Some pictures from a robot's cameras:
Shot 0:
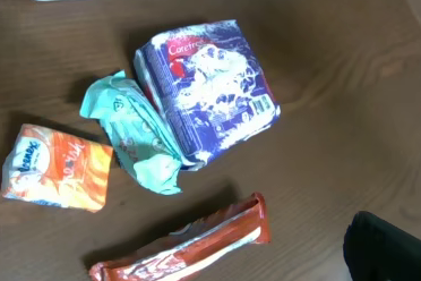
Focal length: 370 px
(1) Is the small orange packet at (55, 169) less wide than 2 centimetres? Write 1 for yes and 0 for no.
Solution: 0
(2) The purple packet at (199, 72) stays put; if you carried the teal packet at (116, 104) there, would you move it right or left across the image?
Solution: Right.
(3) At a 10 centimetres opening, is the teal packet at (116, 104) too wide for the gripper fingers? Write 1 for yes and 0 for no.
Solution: 0
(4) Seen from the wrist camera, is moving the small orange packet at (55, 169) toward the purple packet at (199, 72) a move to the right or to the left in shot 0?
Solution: Right.
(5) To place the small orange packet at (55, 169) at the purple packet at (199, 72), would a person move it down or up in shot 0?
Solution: Up.
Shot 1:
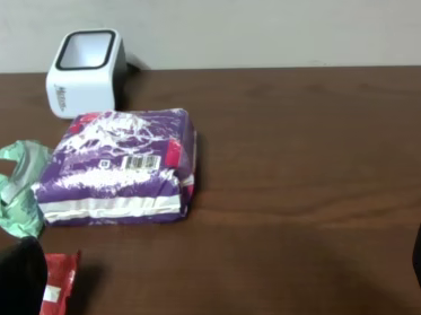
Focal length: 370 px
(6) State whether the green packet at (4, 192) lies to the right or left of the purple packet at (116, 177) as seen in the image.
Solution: Left.
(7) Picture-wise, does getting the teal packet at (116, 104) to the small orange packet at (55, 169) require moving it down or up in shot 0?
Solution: Down.
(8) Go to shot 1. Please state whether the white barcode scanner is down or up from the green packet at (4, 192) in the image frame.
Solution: Up.
